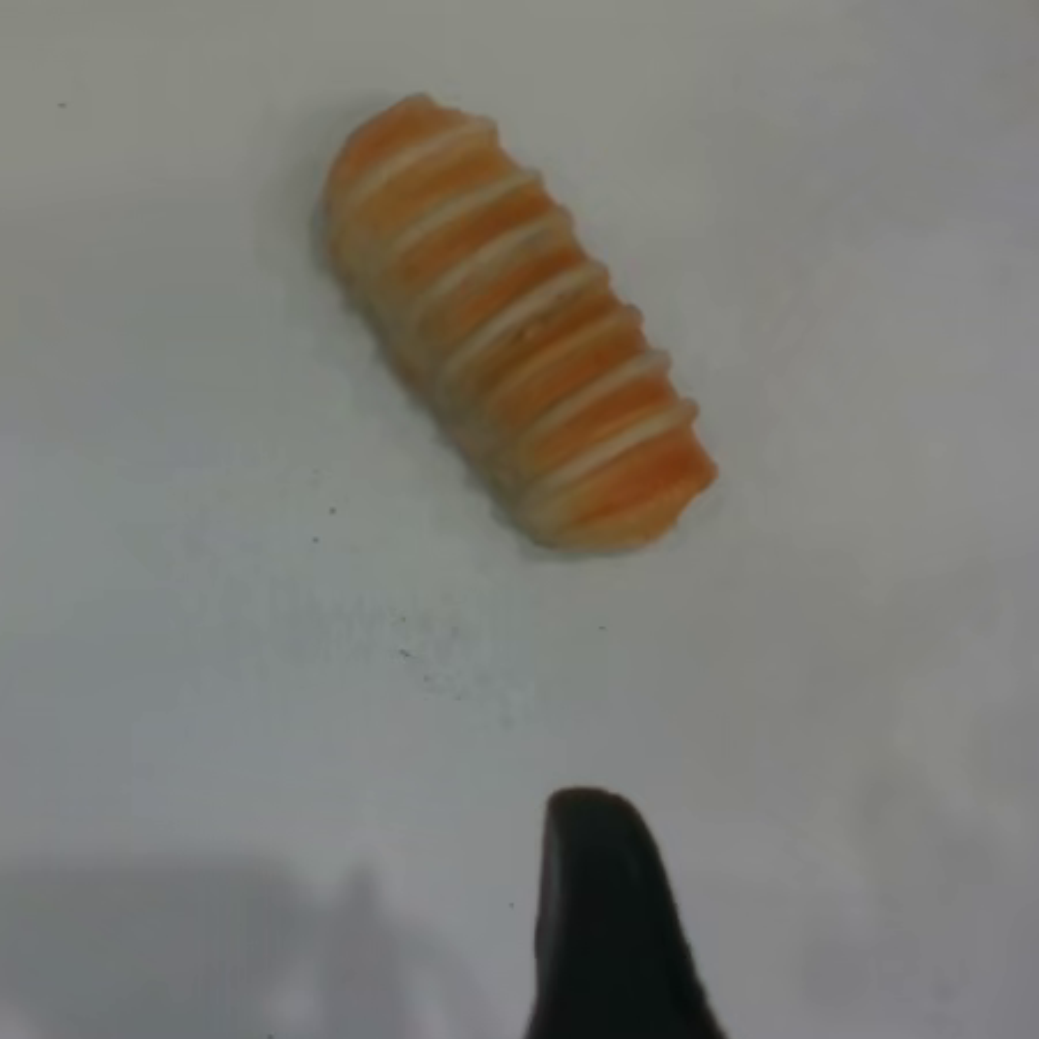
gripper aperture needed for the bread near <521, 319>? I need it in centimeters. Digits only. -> 6.4
